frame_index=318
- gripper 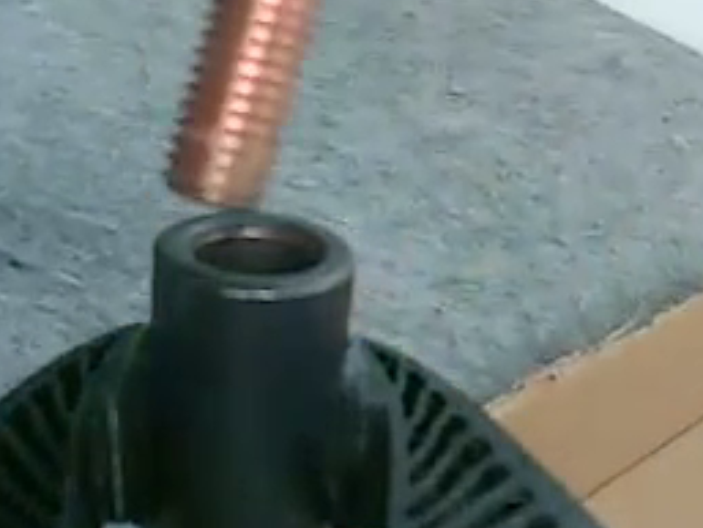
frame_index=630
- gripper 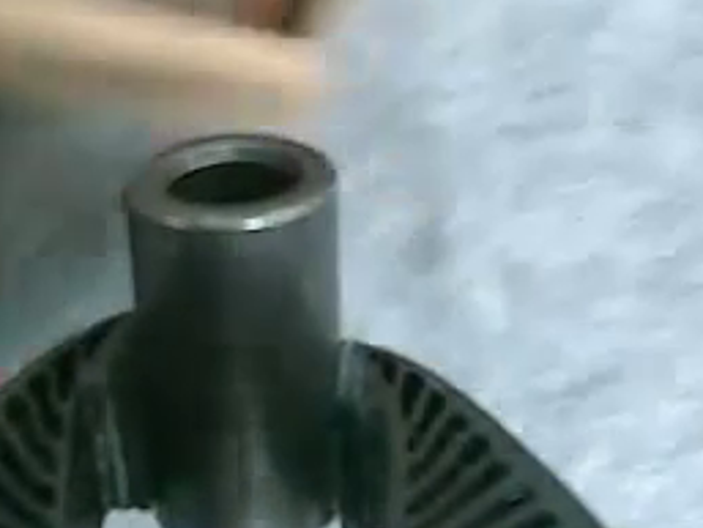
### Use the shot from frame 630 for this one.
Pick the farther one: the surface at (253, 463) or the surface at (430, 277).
From the camera's viewpoint, the farther of the surface at (253, 463) and the surface at (430, 277) is the surface at (430, 277).

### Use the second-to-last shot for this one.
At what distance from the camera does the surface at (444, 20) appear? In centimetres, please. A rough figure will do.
The camera is separated from the surface at (444, 20) by 48 cm.

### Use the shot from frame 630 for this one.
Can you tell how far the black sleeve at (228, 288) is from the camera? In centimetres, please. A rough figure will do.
The camera is separated from the black sleeve at (228, 288) by 11 cm.

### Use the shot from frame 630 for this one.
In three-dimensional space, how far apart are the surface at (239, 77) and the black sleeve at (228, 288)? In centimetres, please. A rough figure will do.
The 3D distance between the surface at (239, 77) and the black sleeve at (228, 288) comes to 3 cm.

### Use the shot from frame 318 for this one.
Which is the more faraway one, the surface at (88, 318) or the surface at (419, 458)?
Between the surface at (88, 318) and the surface at (419, 458), the one lying at greater depth is the surface at (88, 318).

